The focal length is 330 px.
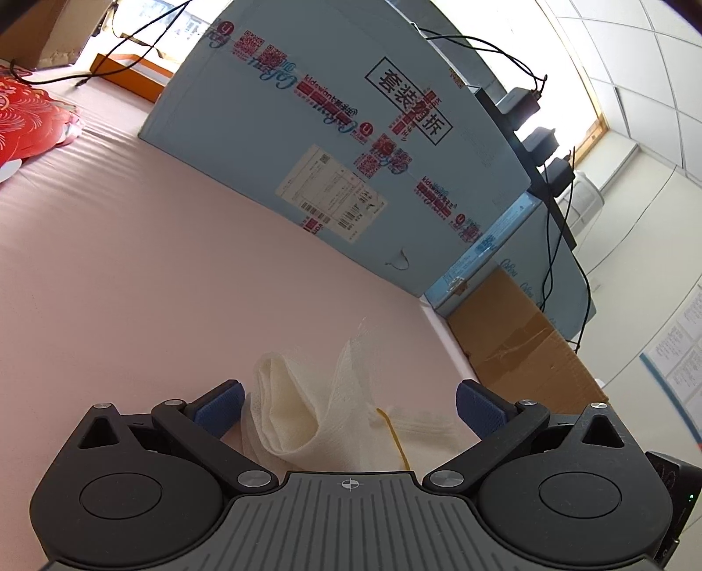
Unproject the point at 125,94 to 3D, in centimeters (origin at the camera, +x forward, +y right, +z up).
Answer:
(32.0, -33.4, 30.8)

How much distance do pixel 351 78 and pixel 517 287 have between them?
0.379 m

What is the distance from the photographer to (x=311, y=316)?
0.864 feet

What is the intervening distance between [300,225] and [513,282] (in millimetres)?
336

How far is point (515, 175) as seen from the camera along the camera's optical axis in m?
0.419

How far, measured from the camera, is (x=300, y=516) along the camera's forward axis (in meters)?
0.050

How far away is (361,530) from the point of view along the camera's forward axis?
47 mm

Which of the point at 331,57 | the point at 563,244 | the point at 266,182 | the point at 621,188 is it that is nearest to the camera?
the point at 331,57

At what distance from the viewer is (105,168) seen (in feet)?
0.628

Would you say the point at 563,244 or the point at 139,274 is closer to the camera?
the point at 139,274

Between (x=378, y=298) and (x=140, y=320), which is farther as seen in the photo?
(x=378, y=298)

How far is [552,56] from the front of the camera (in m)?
1.796

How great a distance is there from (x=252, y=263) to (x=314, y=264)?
9.5cm

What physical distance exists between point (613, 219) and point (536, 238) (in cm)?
212.3

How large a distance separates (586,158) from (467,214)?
2670 millimetres

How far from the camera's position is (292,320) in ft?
0.783

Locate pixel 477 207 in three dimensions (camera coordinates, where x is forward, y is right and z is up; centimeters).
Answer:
(44.2, 18.4, 14.0)

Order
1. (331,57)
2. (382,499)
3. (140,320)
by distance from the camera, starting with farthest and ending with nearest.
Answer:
(331,57) > (140,320) > (382,499)

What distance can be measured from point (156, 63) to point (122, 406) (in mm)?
678

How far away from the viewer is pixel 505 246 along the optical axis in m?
0.507

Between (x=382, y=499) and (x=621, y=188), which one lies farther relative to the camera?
(x=621, y=188)

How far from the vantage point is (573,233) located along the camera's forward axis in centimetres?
174.7

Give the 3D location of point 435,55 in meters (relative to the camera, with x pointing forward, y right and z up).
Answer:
(0.289, 0.096, 0.285)
